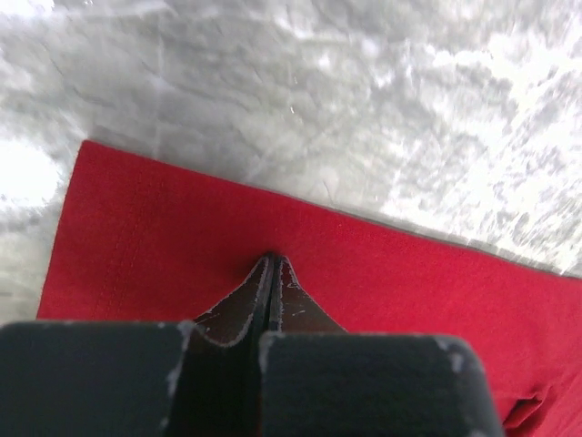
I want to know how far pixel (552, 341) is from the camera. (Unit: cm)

28.7

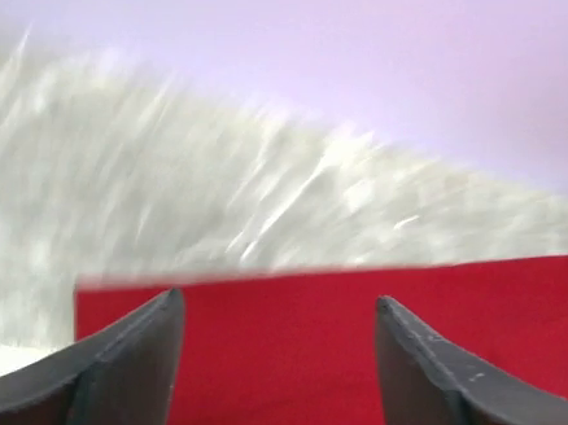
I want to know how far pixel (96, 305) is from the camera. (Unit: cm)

38.7

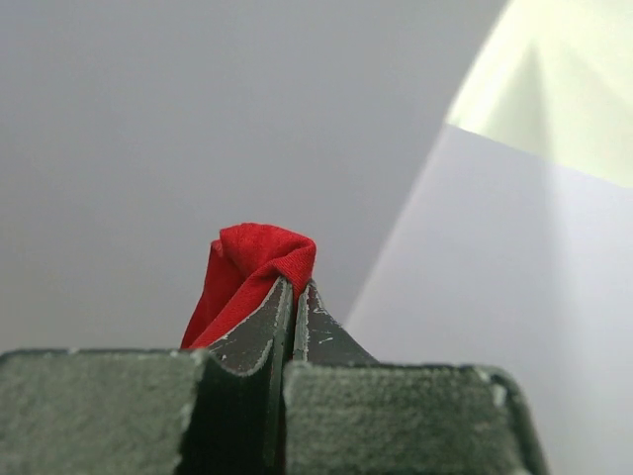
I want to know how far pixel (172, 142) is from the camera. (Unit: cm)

54.0

